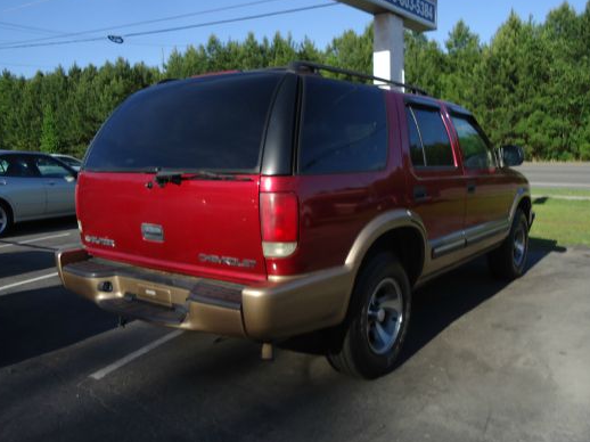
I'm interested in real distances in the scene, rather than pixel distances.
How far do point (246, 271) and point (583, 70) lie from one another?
35.6m

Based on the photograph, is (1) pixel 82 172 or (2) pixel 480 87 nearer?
(1) pixel 82 172

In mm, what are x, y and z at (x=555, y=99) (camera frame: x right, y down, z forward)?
(16964, -7904, 32213)

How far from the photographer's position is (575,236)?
843 cm

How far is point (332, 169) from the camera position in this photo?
2.95 m

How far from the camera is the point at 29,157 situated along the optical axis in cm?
991

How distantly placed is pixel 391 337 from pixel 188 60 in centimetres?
4341

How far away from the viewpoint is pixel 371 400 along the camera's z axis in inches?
123

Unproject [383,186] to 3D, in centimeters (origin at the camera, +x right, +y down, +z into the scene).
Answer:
(59, -23, 332)

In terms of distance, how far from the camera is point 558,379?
334cm

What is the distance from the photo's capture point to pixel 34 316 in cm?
484

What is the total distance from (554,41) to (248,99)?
36550 millimetres

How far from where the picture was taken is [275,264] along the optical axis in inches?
106

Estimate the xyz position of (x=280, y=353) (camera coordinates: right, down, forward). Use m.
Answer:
(-0.11, 1.02, 3.86)

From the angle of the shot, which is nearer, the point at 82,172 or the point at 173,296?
the point at 173,296

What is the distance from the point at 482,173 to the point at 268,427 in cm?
325

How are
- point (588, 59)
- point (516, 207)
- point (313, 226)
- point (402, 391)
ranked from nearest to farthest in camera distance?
point (313, 226)
point (402, 391)
point (516, 207)
point (588, 59)

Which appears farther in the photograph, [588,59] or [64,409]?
[588,59]

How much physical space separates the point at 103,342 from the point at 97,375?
65cm

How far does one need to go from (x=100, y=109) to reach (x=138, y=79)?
5179 millimetres

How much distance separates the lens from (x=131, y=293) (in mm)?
3218

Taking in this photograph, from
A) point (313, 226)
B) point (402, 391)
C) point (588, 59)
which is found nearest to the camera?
point (313, 226)

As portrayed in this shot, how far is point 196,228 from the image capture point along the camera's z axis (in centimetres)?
293
